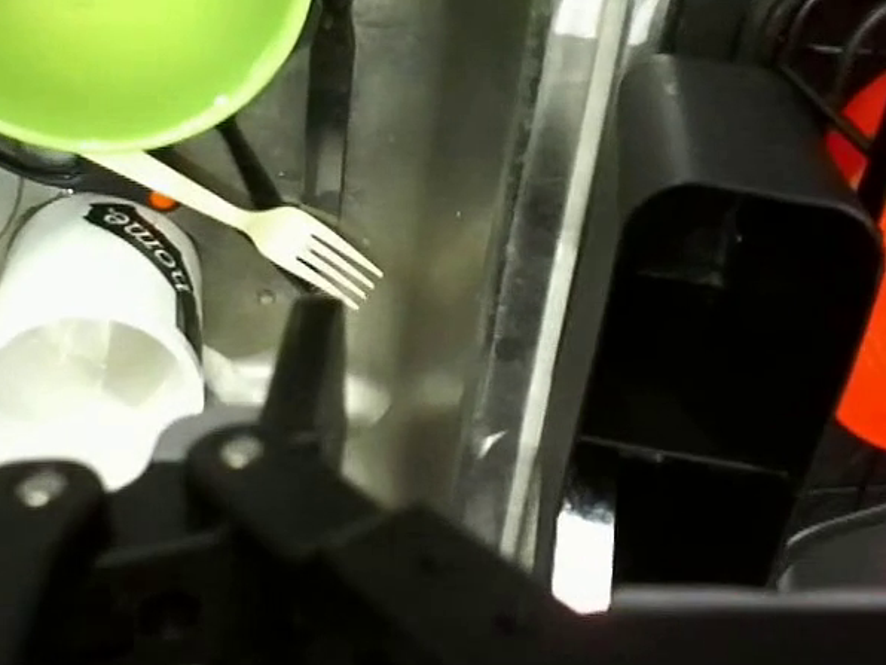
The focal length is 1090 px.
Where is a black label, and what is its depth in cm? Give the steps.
Pixel: (116, 217)
Edges: (105, 202), (199, 315)
Size in pixels = √((199 - 105)² + (315 - 202)²) = 147 px
Actual size ≈ 6.5 cm
Distance from the camera = focal length × actual size / size in pixels = 1090 × 6.5 / 147 = 48.2 cm
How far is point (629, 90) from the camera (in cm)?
29.6
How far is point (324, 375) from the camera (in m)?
0.132
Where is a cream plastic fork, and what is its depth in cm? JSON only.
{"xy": [295, 240], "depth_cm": 50.3}
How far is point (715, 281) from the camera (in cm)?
32.2
